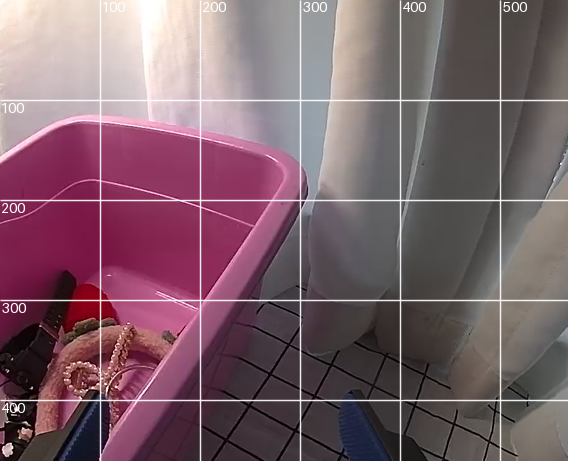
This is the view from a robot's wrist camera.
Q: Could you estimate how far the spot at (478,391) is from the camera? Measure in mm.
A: 307
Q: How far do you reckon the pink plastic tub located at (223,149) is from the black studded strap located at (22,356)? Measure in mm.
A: 239
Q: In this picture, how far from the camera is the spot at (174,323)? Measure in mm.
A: 369
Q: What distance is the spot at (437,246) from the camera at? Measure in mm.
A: 297
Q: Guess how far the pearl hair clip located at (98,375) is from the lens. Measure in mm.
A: 279
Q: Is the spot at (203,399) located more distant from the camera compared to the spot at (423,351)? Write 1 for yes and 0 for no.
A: 0
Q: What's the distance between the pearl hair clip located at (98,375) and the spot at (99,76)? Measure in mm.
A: 304
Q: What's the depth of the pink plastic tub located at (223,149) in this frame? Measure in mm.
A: 285
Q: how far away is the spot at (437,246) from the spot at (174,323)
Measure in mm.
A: 260
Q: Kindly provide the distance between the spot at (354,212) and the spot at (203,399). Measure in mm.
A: 180
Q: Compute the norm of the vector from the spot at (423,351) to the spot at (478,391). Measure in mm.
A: 73
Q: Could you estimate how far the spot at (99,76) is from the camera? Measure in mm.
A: 357
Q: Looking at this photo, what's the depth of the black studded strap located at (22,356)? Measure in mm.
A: 258
